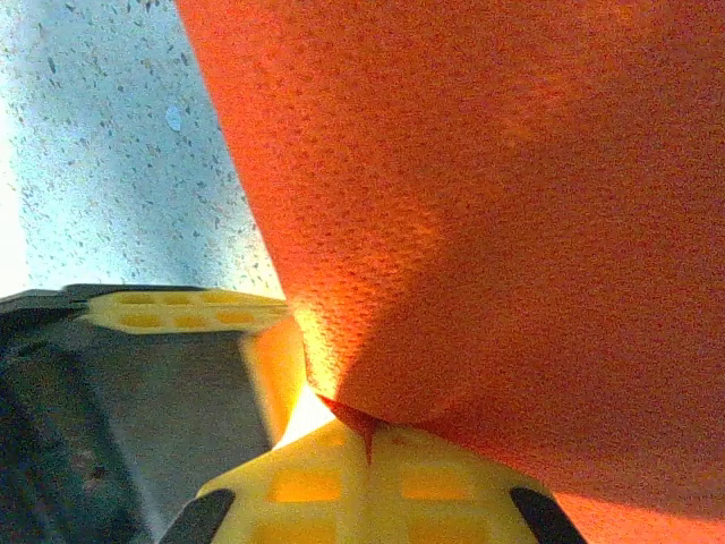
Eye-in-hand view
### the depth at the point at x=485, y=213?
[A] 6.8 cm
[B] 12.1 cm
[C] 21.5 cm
A

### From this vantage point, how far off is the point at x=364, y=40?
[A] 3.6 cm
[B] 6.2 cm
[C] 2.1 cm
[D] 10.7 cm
B

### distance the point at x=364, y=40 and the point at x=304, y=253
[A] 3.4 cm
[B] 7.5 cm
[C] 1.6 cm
A

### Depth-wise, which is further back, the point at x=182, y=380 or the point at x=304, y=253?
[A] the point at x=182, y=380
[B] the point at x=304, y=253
A

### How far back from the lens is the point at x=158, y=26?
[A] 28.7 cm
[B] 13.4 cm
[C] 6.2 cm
B

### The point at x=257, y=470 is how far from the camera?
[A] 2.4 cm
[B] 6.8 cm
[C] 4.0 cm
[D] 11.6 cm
B

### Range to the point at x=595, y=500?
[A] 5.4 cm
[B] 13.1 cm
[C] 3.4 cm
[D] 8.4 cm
D

